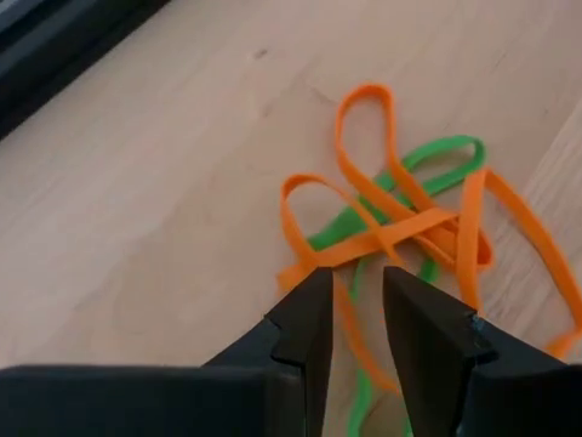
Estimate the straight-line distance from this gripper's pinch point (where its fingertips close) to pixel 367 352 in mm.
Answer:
28

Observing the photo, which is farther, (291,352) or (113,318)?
(113,318)

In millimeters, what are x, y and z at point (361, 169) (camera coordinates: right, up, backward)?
(26, 18, -142)

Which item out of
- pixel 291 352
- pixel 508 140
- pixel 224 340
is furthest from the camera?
pixel 508 140

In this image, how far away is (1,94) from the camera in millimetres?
140

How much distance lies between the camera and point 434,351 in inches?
2.70

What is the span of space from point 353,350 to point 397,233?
1.56 inches

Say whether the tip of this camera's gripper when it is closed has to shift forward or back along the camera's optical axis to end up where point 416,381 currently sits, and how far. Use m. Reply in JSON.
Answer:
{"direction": "back", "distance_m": 0.030}

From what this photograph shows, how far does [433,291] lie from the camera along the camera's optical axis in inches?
3.34

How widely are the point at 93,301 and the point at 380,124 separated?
117mm

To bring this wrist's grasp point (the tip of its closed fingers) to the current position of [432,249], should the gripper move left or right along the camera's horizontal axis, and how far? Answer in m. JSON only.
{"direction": "right", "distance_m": 0.027}

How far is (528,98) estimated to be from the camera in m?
0.154

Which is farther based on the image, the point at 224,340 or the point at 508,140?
the point at 508,140

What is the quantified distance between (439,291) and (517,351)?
26 mm

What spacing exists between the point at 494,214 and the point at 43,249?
157 millimetres

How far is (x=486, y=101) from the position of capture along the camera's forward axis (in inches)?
6.03

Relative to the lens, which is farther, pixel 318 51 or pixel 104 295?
pixel 318 51

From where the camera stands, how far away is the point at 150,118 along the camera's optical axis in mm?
151

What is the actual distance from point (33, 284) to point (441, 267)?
135 mm

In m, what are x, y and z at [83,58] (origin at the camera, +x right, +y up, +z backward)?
(-0.078, 0.060, -0.153)

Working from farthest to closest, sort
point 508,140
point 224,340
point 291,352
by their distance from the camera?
point 508,140
point 224,340
point 291,352

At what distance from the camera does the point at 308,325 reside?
0.070 metres

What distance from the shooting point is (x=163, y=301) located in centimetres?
13.1

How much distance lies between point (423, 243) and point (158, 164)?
9.7 cm

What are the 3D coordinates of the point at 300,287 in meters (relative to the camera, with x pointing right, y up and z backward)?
(0.002, -0.016, -0.089)

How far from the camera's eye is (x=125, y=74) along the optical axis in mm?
157

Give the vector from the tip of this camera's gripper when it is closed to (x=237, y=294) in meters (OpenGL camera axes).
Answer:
(-0.036, -0.005, -0.023)
